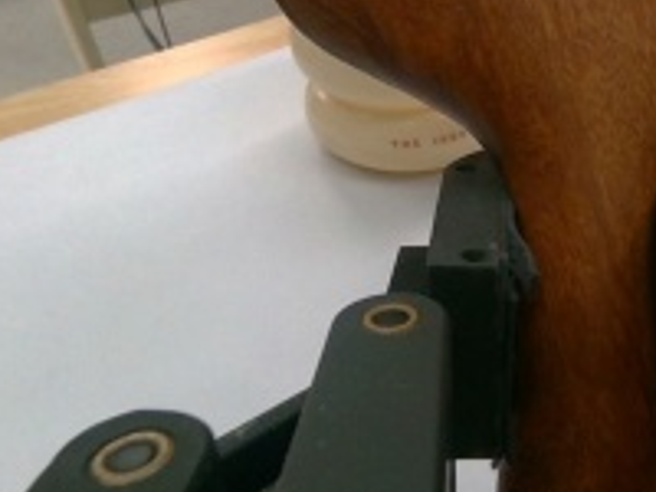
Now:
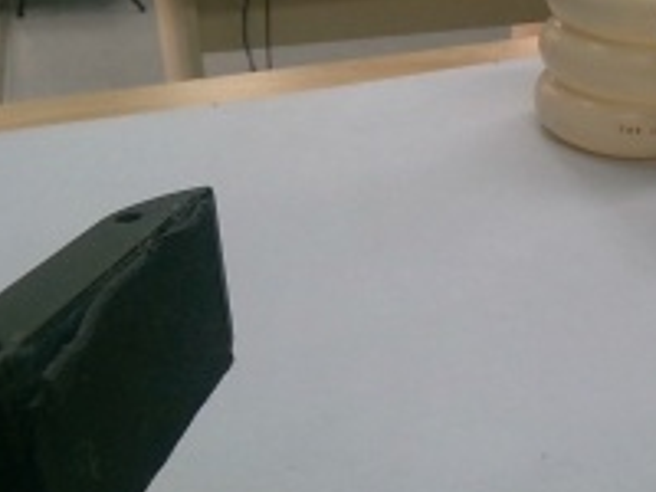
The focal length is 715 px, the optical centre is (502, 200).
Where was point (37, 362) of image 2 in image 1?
on the gripper
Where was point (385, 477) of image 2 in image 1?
out of view
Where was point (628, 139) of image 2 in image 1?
[406, 154]
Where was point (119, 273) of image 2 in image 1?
on the gripper
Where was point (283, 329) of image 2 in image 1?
out of view
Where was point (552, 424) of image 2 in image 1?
out of view
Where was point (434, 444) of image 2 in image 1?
out of view
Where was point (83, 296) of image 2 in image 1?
on the gripper
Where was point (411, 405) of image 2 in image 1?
out of view
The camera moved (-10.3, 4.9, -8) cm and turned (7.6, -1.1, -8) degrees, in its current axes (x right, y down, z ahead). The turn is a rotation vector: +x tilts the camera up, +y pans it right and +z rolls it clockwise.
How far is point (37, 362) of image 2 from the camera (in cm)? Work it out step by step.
In image 1: it moves with the camera, so can't triangulate
Depth ≈ 5.9 cm
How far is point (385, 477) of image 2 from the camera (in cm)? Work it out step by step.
In image 1: out of view, so can't triangulate
Depth ≈ 20.9 cm
